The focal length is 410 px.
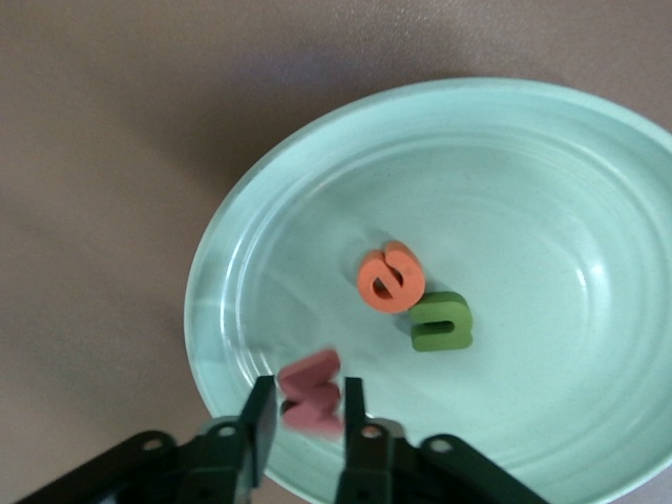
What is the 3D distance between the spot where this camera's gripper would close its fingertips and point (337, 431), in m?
0.017

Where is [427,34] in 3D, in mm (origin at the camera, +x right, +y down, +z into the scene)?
(28, -70, 128)

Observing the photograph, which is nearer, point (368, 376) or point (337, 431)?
point (337, 431)

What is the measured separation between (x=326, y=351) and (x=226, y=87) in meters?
0.102

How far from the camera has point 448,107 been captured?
0.385ft

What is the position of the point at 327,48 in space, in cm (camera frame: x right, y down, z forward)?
(-0.4, -6.7, 13.2)

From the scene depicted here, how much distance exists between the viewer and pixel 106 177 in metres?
0.159

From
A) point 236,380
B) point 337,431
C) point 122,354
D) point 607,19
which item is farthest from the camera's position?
point 122,354

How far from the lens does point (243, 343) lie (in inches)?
6.70

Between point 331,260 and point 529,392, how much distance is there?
0.106 m

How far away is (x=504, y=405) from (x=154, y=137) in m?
0.184

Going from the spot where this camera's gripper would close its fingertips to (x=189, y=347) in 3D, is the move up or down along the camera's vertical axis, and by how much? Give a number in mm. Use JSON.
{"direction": "up", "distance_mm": 24}

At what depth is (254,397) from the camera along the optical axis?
0.460 ft

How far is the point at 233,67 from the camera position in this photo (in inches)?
5.41

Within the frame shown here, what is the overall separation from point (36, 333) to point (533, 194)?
0.754ft

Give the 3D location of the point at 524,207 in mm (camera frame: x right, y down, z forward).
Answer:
(66, -17, 144)

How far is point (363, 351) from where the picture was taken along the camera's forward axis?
6.89 inches

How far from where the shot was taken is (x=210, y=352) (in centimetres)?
16.1

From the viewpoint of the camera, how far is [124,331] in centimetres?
18.9

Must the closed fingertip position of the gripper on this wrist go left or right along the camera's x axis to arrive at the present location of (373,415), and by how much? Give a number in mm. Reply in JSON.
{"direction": "right", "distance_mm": 27}

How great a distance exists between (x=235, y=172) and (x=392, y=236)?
0.209ft

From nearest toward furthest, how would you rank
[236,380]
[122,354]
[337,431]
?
[337,431]
[236,380]
[122,354]

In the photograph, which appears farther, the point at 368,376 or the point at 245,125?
the point at 368,376

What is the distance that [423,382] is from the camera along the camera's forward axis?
7.08 inches

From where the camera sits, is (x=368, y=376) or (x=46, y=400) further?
(x=46, y=400)

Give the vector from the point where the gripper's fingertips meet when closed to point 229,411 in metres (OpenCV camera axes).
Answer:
(-0.036, 0.008, 0.010)

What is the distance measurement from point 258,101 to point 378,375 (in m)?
0.122
